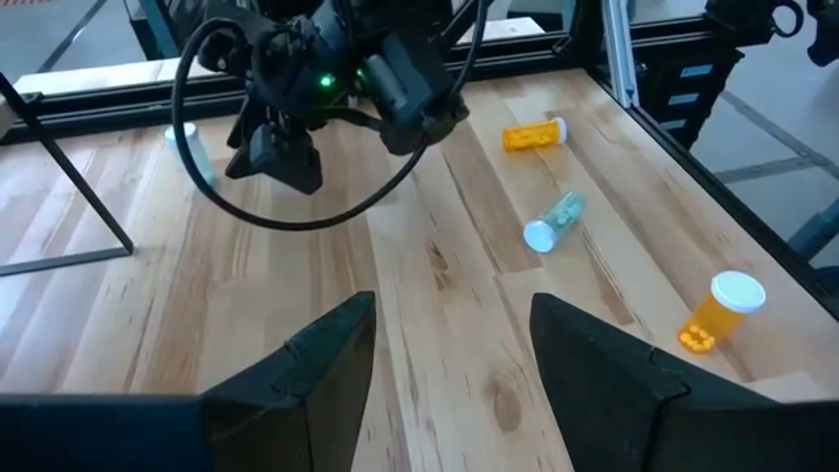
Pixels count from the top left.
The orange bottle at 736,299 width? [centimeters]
Looks like 2.7 centimeters.
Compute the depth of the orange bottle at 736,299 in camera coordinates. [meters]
It's about 0.246 meters away.
